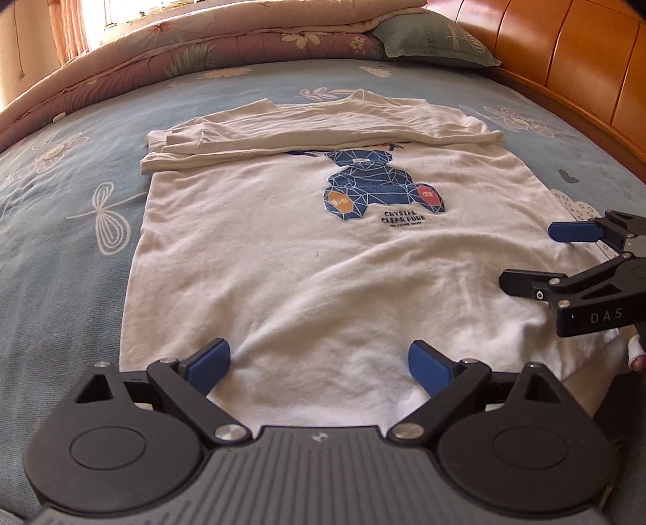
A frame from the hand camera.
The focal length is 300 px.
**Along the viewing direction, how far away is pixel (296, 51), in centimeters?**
Approximately 76.9 centimeters.

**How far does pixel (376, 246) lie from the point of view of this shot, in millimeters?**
Roughly 197 millimeters.

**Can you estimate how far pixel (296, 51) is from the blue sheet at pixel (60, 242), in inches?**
Close to 34.1 inches.

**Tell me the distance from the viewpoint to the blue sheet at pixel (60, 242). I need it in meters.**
That's 0.204 meters.

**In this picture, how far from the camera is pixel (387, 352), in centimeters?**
Its depth is about 15.0 centimeters.

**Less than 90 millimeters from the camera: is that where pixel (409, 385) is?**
No

